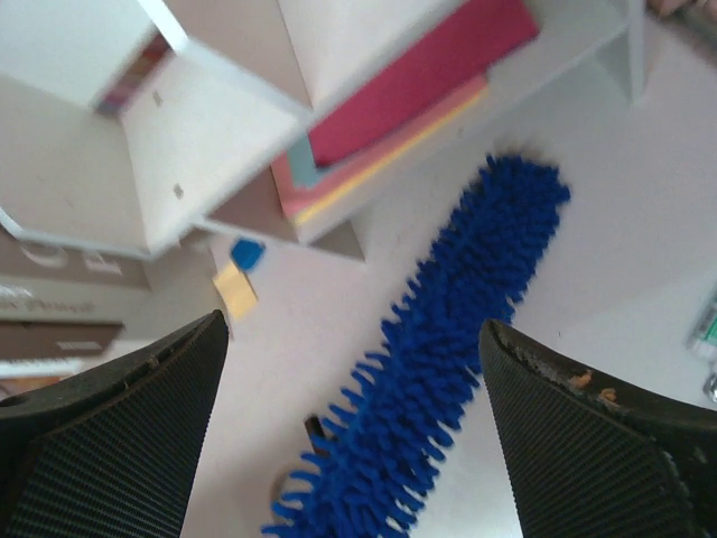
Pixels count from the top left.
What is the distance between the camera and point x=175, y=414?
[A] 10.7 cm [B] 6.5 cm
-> [A]
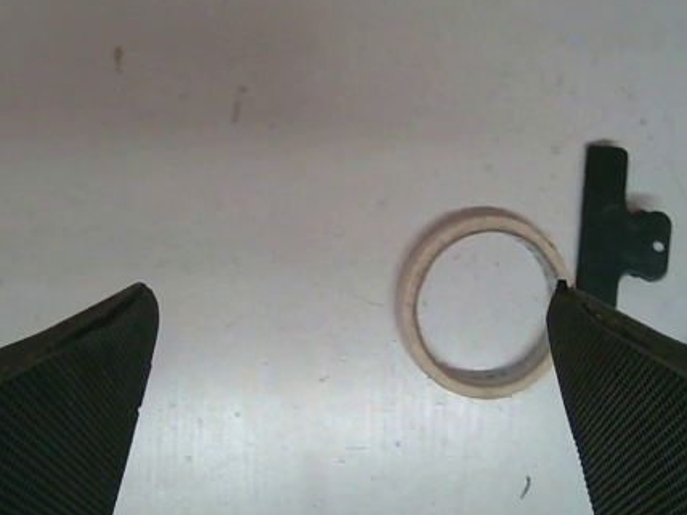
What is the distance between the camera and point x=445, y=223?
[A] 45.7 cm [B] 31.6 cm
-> [B]
